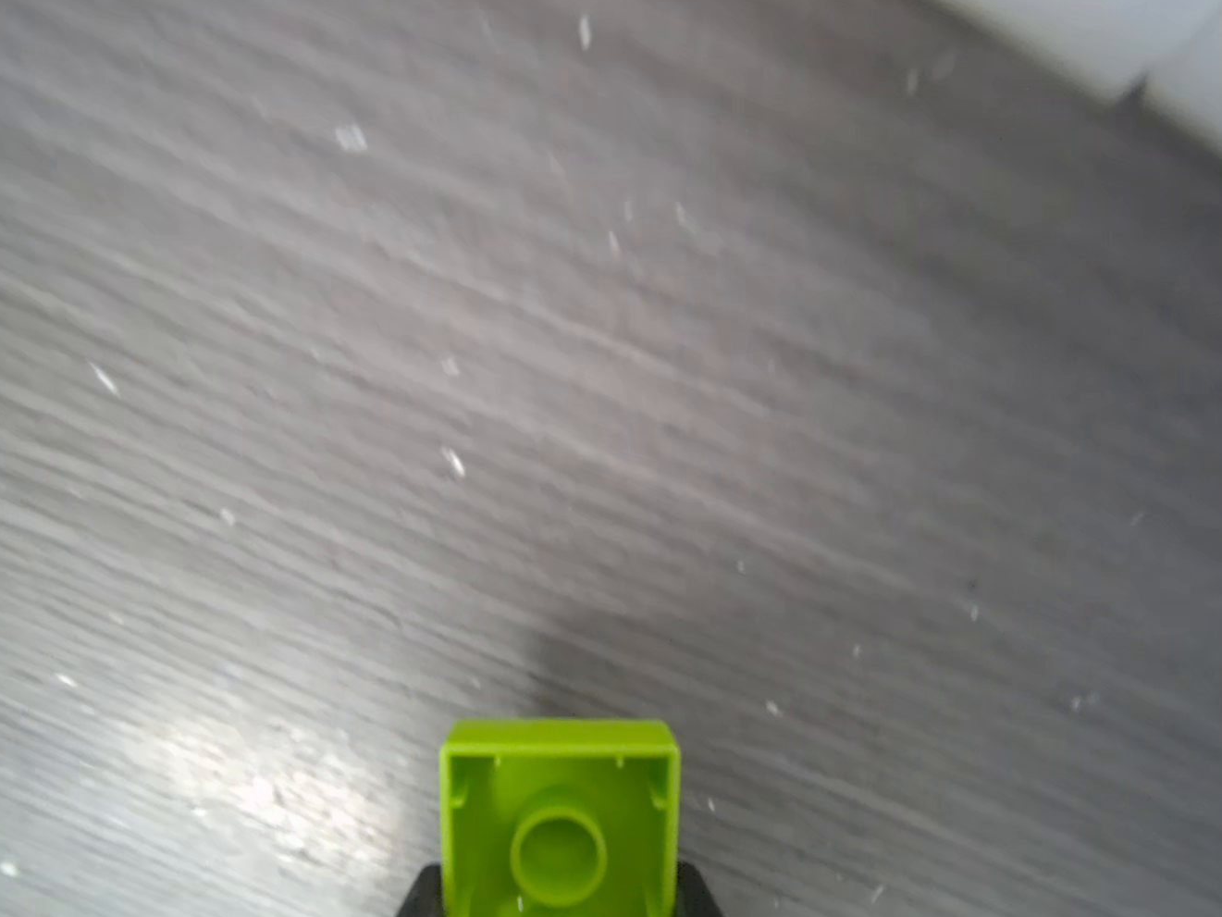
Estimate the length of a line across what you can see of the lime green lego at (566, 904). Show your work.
Physical size ≈ 2.9 cm
Endpoints: (446, 904), (672, 904)
Apparent size = 672 − 446 = 226 px
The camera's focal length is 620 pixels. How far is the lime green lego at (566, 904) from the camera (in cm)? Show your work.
Distance = focal length × physical size ÷ apparent size = 620 × 2.9 ÷ 226 = 8.0 cm
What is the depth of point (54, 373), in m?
0.107
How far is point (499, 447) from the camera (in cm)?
10.8
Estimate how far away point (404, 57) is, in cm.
10.5
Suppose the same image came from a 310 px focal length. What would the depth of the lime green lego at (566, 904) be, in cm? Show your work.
Distance = focal length × physical size ÷ apparent size = 310 × 2.9 ÷ 226 = 4.0 cm
